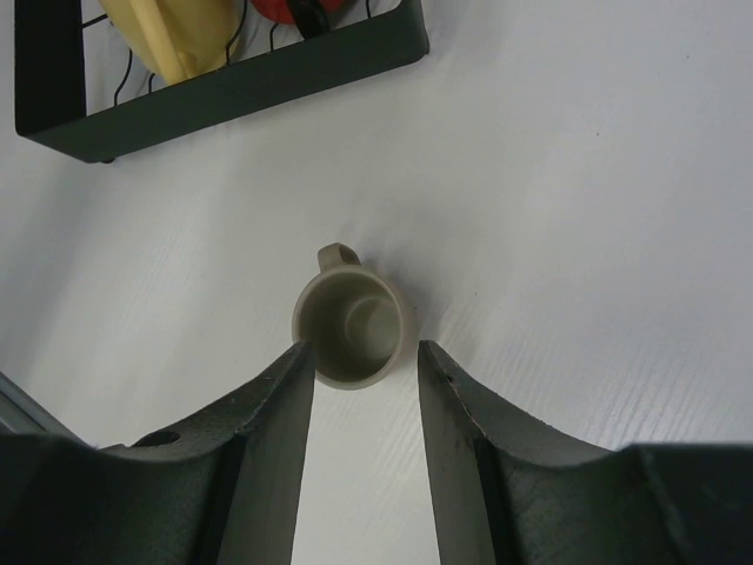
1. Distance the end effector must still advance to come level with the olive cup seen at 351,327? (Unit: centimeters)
8.8
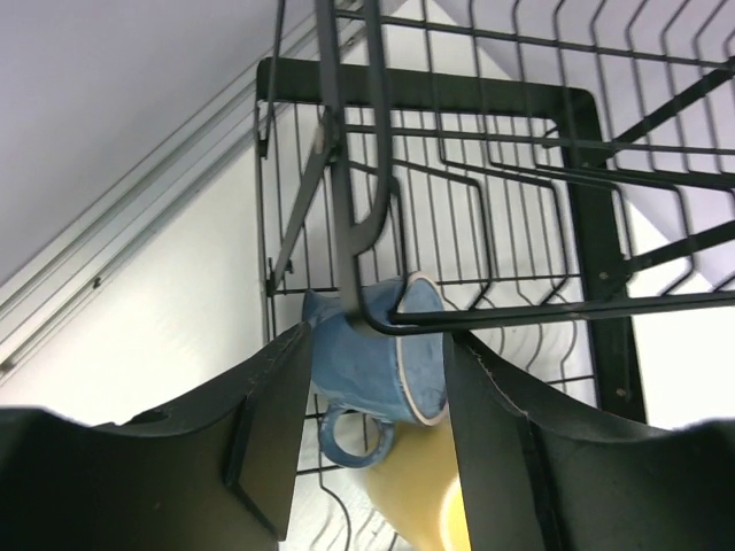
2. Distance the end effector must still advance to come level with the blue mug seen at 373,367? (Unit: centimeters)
4.1
